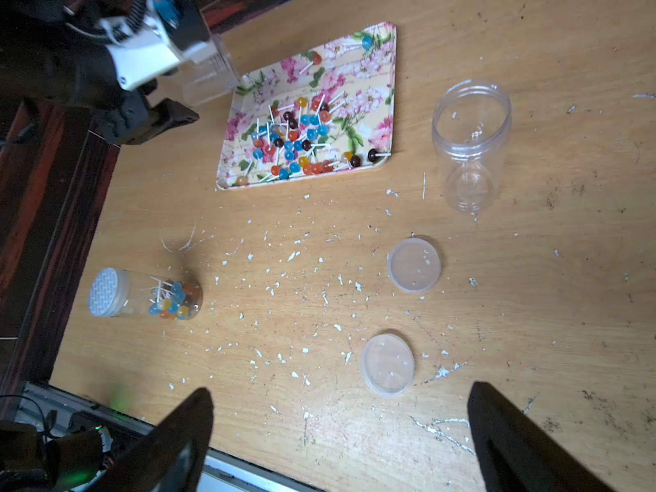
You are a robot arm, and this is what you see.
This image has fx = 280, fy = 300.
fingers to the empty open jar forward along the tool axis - 5.5 inches
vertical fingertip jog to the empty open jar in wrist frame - 2.3 inches up
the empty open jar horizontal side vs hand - right
